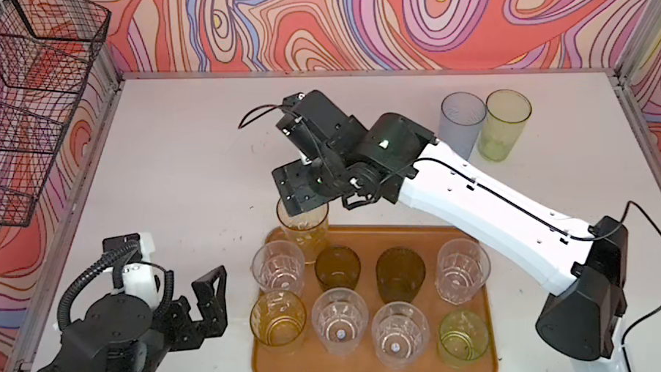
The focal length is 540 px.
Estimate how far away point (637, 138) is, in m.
1.128
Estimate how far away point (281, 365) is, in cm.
82.9
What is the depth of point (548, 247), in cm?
49.1
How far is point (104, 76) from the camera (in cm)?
122.7
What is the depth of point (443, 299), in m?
0.891
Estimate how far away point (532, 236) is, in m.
0.497
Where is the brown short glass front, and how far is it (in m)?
(335, 266), 0.858 m
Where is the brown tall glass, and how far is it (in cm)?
(400, 270), 84.9 cm
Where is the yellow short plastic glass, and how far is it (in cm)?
(277, 318), 87.0 cm
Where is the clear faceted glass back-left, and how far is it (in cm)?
(280, 266), 91.2 cm
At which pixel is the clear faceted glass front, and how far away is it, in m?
(340, 315), 0.870 m
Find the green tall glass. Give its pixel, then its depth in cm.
(507, 110), 98.3 cm
